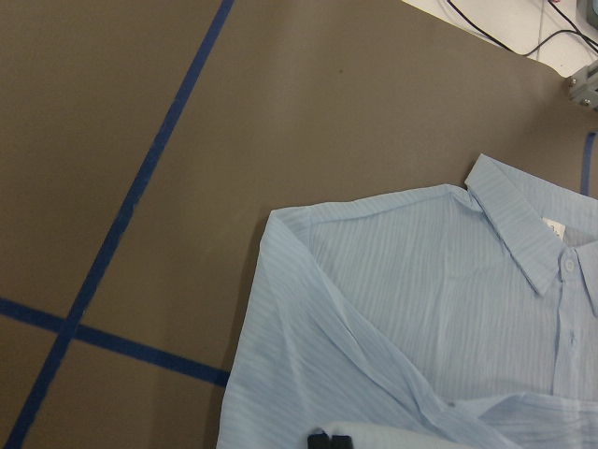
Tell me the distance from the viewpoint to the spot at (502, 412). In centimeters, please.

34.9 centimeters

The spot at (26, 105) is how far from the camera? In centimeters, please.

32.5 centimeters

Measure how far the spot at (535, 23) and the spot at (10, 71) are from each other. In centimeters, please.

69.7 centimeters

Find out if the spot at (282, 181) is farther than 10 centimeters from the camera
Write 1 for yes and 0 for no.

1

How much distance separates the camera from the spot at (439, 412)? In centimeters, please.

32.9 centimeters

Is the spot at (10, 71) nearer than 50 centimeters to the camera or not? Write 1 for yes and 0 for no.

1

